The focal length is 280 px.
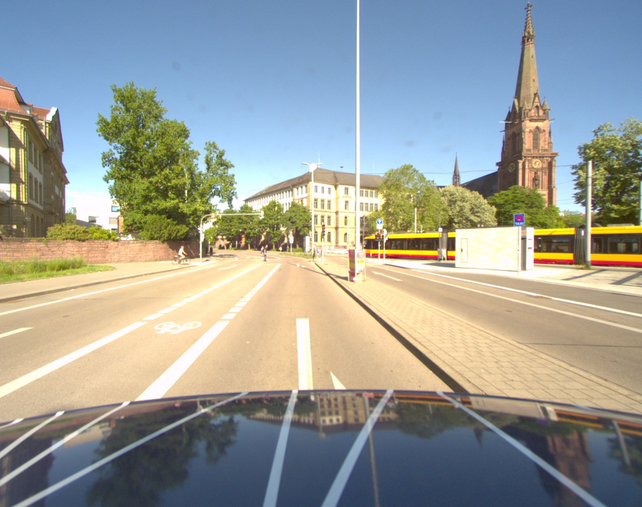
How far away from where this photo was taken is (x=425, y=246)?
35.7 meters

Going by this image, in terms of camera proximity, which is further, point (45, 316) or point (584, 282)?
point (584, 282)

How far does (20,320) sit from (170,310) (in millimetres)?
3505

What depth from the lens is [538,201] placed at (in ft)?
267

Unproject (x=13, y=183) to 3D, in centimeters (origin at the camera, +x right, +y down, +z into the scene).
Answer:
(-3225, -725, 2638)

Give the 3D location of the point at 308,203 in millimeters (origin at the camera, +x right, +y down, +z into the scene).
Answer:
(-3795, -13572, 76379)

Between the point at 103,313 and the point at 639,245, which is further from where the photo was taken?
the point at 639,245

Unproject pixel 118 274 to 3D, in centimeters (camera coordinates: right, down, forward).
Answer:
(-1226, 131, 1592)

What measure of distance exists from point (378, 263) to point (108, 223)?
78.1 meters

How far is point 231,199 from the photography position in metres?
35.5

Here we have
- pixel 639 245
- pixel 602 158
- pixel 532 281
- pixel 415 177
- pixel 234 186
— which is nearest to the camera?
pixel 532 281

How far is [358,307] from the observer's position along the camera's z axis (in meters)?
7.45

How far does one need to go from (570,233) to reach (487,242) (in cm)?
1166

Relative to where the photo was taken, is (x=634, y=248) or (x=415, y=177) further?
(x=415, y=177)

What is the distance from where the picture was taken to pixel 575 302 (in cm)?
923

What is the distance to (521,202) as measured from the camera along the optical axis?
8254 centimetres

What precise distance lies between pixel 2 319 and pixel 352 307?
916 cm

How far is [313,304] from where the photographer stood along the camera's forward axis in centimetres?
810

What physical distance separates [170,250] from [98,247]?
26.3 ft

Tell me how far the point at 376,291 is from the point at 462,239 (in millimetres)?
14095

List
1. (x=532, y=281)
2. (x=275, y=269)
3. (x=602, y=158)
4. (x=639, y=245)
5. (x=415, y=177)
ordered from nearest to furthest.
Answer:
(x=532, y=281), (x=275, y=269), (x=639, y=245), (x=602, y=158), (x=415, y=177)

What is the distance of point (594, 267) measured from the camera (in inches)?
850

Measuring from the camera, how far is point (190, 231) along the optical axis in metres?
34.8
